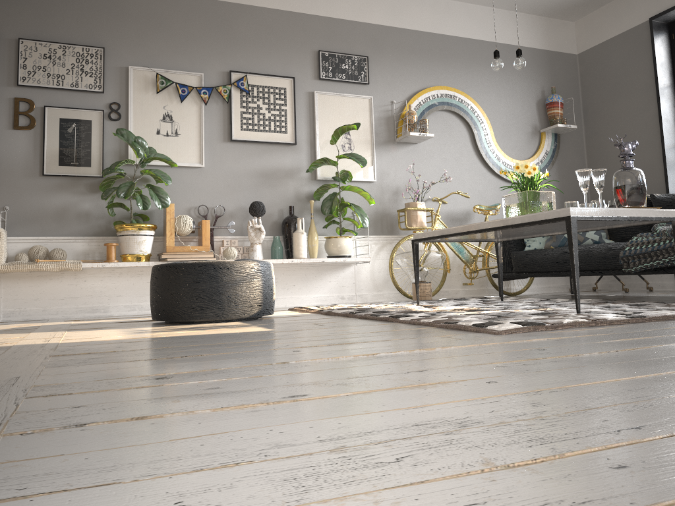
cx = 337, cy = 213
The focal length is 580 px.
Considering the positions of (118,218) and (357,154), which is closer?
(118,218)

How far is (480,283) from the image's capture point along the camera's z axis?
5.67 m

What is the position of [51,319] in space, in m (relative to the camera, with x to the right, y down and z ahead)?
(-2.01, 0.75, 4.10)

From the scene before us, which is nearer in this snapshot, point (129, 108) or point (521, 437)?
point (521, 437)

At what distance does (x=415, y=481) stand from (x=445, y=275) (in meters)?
4.76

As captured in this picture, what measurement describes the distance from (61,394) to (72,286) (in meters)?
3.41

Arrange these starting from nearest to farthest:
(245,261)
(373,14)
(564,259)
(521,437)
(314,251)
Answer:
(521,437) → (245,261) → (564,259) → (314,251) → (373,14)

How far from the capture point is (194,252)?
4407 millimetres

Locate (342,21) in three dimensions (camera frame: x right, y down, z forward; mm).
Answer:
(46, -1786, 5429)

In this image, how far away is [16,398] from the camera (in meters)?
1.16

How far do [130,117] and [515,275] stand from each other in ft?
11.1

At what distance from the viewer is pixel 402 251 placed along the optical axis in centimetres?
538

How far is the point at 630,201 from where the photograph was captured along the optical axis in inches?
118

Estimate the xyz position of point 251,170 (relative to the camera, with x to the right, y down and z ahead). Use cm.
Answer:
(-73, -36, 492)

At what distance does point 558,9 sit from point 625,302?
12.6 feet

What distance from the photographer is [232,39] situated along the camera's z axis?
5.00 metres

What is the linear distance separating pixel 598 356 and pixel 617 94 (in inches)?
208

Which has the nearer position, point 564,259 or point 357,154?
point 564,259

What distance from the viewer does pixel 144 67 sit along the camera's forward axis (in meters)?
4.65

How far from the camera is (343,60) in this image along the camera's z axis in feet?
17.6

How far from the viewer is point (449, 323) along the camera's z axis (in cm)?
241

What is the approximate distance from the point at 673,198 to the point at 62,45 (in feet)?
15.4

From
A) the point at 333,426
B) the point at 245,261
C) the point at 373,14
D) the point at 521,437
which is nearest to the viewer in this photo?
the point at 521,437
